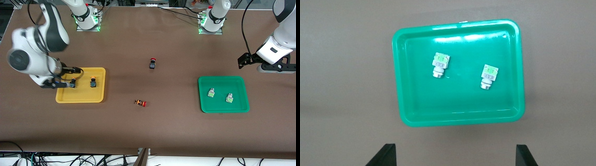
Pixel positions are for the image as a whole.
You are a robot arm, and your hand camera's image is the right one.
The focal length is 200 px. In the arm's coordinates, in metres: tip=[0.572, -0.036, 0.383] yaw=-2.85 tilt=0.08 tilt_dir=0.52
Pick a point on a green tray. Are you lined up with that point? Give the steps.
Green tray: at (457, 107)
Where the gripper would land: (477, 80)
Error right in the image ≈ -0.055 m
Error up in the image ≈ -0.075 m
Image right, in the arm's axes = (cos(yaw), sin(yaw)) = (cos(-2.85), sin(-2.85)) = (-0.958, -0.287)
Image up, in the arm's axes = (-sin(yaw), cos(yaw)) = (0.287, -0.958)
Move = error right * image right + error up * image up = -0.055 * (-0.958, -0.287) + (-0.075) * (0.287, -0.958) = (0.031, 0.088) m
Goal = tip + move = (0.572, -0.036) + (0.031, 0.088) = (0.603, 0.052) m
Length of the move = sqrt(0.031^2 + 0.088^2) = 0.093 m
Lined up (within 0.02 m)? 0.093 >= 0.02, so no
